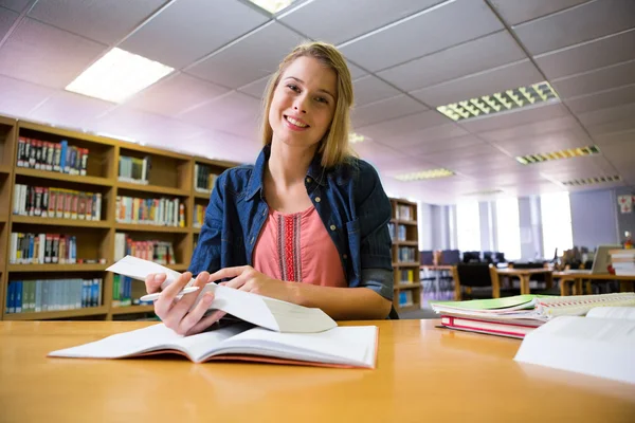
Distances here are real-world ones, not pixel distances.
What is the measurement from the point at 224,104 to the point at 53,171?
192cm

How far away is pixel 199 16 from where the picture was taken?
2.85 meters

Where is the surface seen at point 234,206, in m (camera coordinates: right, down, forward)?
(-0.25, -0.01, 1.19)

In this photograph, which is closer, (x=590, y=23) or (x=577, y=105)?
(x=590, y=23)

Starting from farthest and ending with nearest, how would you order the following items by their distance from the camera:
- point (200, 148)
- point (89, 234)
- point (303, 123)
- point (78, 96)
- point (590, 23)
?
point (200, 148)
point (78, 96)
point (89, 234)
point (590, 23)
point (303, 123)

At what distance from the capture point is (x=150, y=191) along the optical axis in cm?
376

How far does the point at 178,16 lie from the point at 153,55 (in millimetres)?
677

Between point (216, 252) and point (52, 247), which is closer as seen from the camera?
point (216, 252)

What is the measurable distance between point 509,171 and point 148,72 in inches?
263

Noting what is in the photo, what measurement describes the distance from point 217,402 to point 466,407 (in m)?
0.20

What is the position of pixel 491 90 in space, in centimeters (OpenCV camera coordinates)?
(177, -123, 407)

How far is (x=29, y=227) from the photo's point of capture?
317cm

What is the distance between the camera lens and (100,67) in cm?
371

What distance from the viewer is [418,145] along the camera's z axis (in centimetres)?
604

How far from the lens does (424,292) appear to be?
10.5 m

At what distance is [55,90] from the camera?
4.12 meters

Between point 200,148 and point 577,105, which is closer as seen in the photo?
point 577,105

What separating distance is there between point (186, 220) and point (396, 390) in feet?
12.5

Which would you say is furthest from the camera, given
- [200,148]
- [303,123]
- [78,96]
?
[200,148]

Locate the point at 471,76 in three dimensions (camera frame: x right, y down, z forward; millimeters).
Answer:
(1444, -1265, 3762)

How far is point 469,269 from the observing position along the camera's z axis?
15.6ft

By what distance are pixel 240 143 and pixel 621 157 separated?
20.5 ft

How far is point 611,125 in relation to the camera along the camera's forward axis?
5.09 metres
